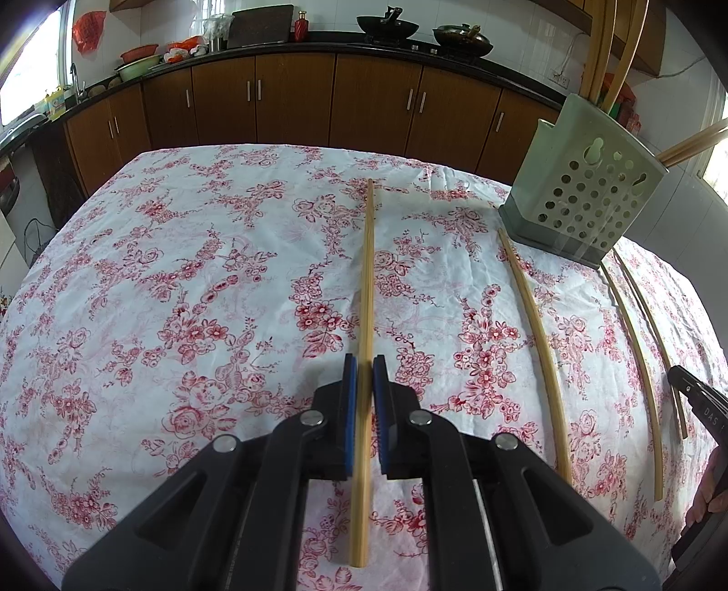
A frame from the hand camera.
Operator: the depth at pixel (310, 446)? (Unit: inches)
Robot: Roughly 2.6 inches.
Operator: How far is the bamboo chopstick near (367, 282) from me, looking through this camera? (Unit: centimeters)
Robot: Roughly 16.1 centimeters.
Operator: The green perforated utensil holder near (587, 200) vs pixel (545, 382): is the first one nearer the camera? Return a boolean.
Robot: False
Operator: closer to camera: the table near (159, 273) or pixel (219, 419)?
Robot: Pixel (219, 419).
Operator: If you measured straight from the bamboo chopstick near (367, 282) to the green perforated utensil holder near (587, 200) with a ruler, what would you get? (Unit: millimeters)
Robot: Roughly 203 millimeters.
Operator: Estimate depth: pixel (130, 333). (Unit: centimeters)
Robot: Roughly 11.9 centimeters.
